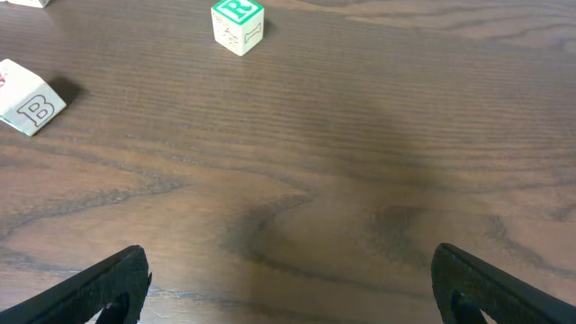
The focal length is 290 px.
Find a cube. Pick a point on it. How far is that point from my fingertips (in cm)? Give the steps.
Where the fingertips would meet: at (284, 267), depth: about 9.5 cm
Cube: at (235, 36), depth: about 22.4 cm
Ahead = object depth - fingertip depth = 22.4 - 9.5 = 12.9 cm
Right of the fingertips: about -3.8 cm
Down from the fingertips: about -13.1 cm
Straight-line distance = sqrt(ahead^2 + right^2 + down^2) = sqrt(12.9^2 + (-3.8)^2 + (-13.1)^2) = 18.8 cm
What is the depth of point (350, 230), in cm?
18.7
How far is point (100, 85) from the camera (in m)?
0.213
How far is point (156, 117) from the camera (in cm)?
20.7
